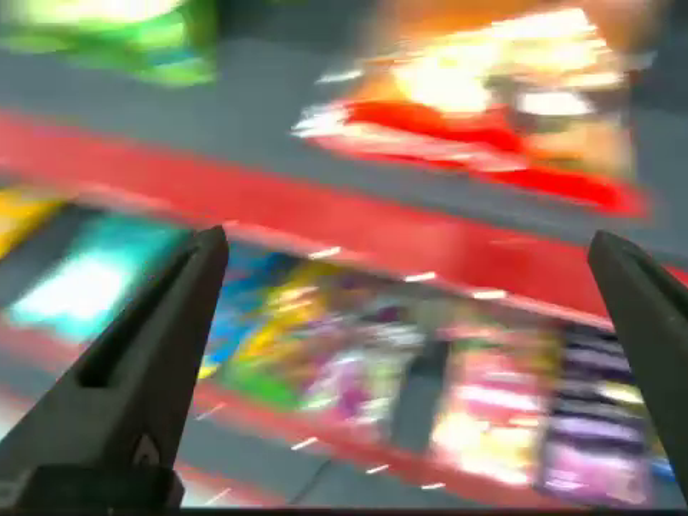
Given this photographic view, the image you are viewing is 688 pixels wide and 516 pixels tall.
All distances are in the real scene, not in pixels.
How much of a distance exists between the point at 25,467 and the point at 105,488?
12mm

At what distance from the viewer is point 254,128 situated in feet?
0.96

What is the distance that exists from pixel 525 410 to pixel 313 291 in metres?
0.32

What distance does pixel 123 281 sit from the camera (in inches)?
26.92

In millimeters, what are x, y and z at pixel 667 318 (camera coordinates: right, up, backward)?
(66, -12, -92)

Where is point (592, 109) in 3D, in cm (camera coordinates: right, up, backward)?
(12.0, 7.1, -22.1)

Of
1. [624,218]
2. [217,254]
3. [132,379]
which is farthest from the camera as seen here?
[624,218]

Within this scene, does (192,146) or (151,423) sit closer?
(151,423)

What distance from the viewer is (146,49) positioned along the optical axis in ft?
1.07

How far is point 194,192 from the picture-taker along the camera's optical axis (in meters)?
0.28

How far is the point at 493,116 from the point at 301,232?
4.71 inches

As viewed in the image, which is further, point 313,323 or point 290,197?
point 313,323

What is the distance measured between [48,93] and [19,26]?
86 mm

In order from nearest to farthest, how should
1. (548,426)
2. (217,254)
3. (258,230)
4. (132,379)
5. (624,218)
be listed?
(132,379), (217,254), (624,218), (258,230), (548,426)

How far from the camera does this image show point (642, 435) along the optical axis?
1.756 ft

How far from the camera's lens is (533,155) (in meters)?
0.24

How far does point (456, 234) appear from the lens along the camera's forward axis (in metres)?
0.24

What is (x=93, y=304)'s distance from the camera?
25.86 inches

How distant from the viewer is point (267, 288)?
0.68m

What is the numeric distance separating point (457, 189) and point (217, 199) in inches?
5.41

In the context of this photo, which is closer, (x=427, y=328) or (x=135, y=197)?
(x=135, y=197)

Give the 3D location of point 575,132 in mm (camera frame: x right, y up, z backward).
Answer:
(113, 61, -225)

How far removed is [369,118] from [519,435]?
1.457 feet
